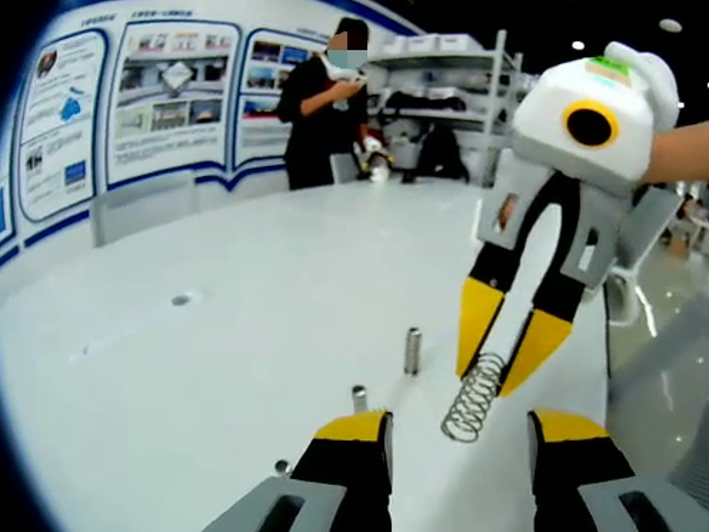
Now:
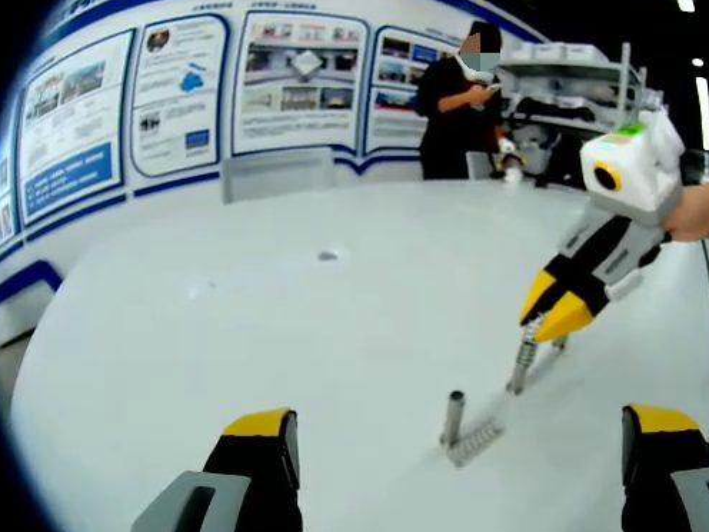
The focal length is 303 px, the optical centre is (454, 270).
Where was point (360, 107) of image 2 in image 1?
[229, 119]
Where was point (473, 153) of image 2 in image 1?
[337, 156]
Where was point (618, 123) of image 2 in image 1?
[490, 108]
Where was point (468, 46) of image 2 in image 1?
[335, 44]
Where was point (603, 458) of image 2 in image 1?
[482, 493]
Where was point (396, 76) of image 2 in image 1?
[265, 81]
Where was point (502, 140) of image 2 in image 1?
[368, 139]
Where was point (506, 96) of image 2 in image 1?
[375, 92]
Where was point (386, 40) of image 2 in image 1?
[257, 44]
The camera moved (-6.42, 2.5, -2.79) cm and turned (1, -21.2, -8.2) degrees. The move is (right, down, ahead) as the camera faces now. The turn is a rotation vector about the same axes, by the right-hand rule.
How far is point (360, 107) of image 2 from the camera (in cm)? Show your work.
Same point in image 1: (229, 119)
Lens distortion: too large to triangulate
Depth by eye ≈ 197.0 cm
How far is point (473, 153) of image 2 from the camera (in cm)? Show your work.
Same point in image 1: (337, 156)
Lens distortion: too large to triangulate
Depth by eye ≈ 149.9 cm
